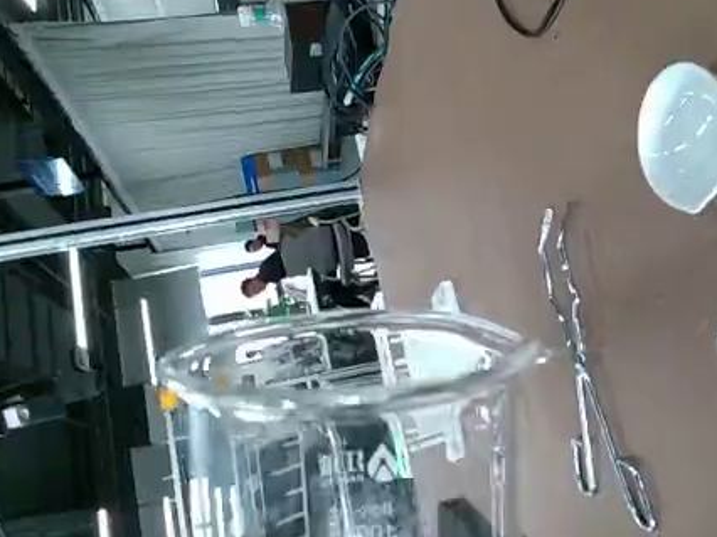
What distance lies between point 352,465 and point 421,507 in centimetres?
1.3

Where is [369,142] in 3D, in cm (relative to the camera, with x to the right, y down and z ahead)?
(2.2, -22.8, 118.5)

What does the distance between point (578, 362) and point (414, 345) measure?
375 millimetres

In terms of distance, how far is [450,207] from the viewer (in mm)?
753

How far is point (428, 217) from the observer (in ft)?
2.839

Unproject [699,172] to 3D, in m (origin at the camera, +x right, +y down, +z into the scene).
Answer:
(0.156, -0.044, 0.284)

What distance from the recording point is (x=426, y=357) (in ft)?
0.446

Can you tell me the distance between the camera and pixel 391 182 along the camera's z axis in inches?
41.54

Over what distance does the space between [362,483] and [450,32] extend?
2.057 feet

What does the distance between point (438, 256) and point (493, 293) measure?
19.2cm

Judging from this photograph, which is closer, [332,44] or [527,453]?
[527,453]

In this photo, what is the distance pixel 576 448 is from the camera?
0.511m

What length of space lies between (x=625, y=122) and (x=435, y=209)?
1.488 ft

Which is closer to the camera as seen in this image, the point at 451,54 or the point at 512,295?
the point at 512,295

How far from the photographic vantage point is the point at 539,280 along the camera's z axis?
1.746 feet

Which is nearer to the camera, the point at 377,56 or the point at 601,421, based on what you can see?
the point at 601,421

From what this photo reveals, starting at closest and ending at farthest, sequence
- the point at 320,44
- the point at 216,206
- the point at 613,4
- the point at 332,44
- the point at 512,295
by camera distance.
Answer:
1. the point at 613,4
2. the point at 512,295
3. the point at 332,44
4. the point at 320,44
5. the point at 216,206

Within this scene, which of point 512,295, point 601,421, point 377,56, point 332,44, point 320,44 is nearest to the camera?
point 601,421

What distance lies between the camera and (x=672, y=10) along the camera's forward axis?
0.314 m

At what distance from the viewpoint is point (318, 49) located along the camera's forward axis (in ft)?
3.966

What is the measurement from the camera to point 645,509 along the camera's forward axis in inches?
16.56

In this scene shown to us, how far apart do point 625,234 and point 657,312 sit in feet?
0.172

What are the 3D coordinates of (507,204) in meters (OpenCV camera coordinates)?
(0.135, -0.058, 0.579)
